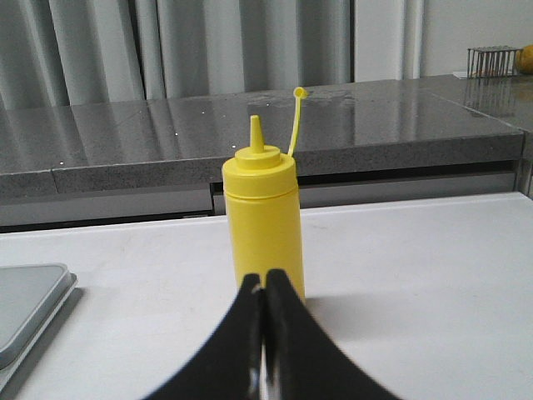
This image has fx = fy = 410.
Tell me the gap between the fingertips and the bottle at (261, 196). 20.0 centimetres
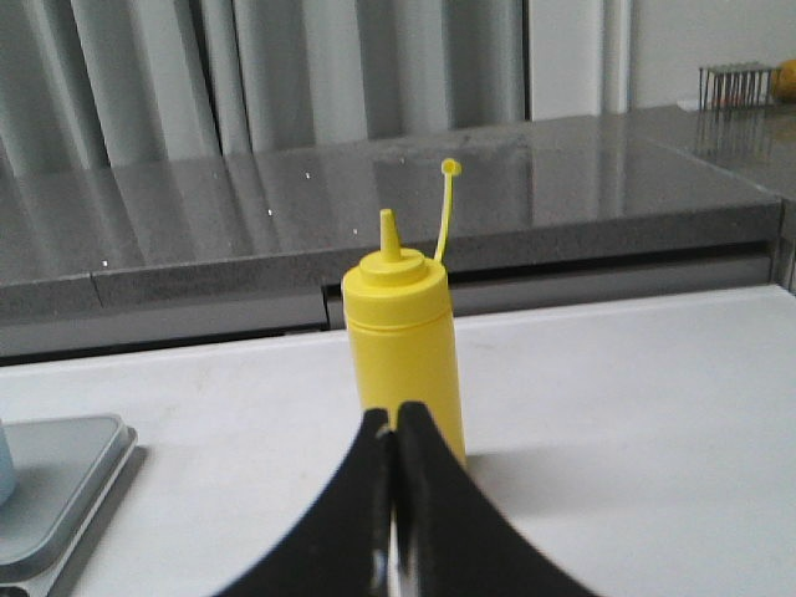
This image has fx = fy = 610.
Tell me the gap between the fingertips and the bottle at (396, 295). 21.0 centimetres
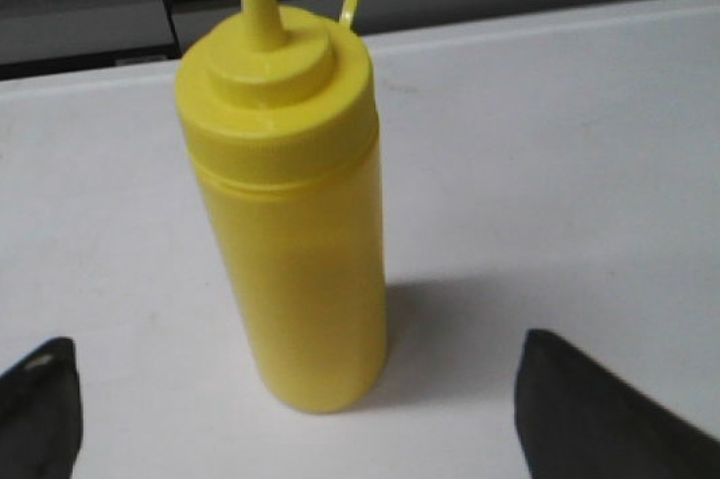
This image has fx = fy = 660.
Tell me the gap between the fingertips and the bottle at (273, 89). 9.0 centimetres
